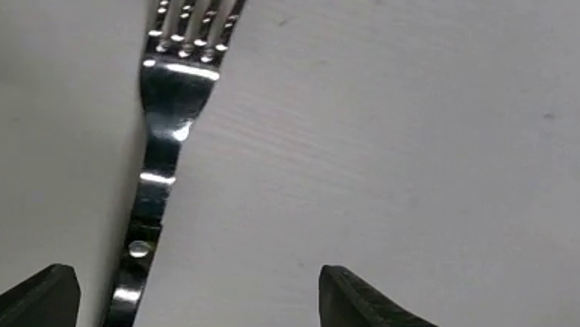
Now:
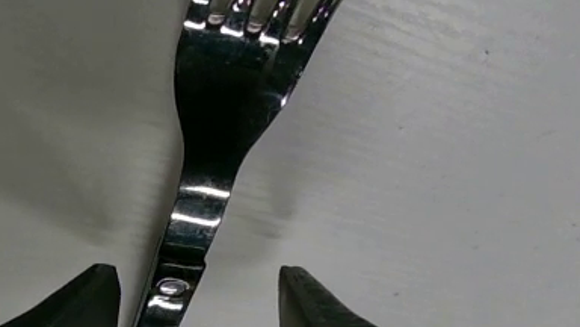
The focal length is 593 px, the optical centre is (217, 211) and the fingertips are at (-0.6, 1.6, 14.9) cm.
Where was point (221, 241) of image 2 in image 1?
[171, 207]
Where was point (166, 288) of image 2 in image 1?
[134, 251]
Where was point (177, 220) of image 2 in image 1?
[144, 181]
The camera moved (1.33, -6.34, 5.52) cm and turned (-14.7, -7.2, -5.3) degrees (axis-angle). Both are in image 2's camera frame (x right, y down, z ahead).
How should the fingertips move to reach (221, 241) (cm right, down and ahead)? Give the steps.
Match in image 1: (171, 207)
Lens distortion: small
Without the rotation = (171, 207) rotated by (14.7, 7.2, 5.3) degrees = (253, 50)
Disparity in y = 50 - 241 = -191 px
Pixels from centre = 50 - 211 = -161 px
Depth = (focal length * move down - pixels from centre * move ahead) / disparity = (593 * (-6.34) - (-161) * 5.52) / (-191) = (-3759.62 - (-888.72)) / (-191) = -2870.9 / (-191) = 15.0 cm
Right of the camera = (x - centre x) * depth / focal length = (221 - 217) * 15.0 / 593 = 0.1 cm
Down from the camera = (y - centre y) * depth / focal length = (241 - 211) * 15.0 / 593 = 0.8 cm
Offset = (right, down, depth) - fingertips = (0.1, 0.8, 15.0) - (-0.6, 1.6, 14.9) = (0.7, -0.8, 0.1) cm
Is that point where the fingertips would close? maybe
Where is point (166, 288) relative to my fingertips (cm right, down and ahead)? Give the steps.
Match in image 1: (134, 251)
Lens distortion: small
Without the rotation = (134, 251) rotated by (14.7, 7.2, 5.3) degrees = (212, 93)
Disparity in y = 93 - 288 = -195 px
Pixels from centre = 93 - 211 = -118 px
Depth = (focal length * move down - pixels from centre * move ahead) / disparity = (593 * (-6.34) - (-118) * 5.52) / (-195) = (-3759.62 - (-651.36)) / (-195) = -3108.26 / (-195) = 15.9 cm
Right of the camera = (x - centre x) * depth / focal length = (166 - 217) * 15.9 / 593 = -1.4 cm
Down from the camera = (y - centre y) * depth / focal length = (288 - 211) * 15.9 / 593 = 2.1 cm
Offset = (right, down, depth) - fingertips = (-1.4, 2.1, 15.9) - (-0.6, 1.6, 14.9) = (-0.8, 0.5, 1.0) cm
Is that point where the fingertips would close? maybe
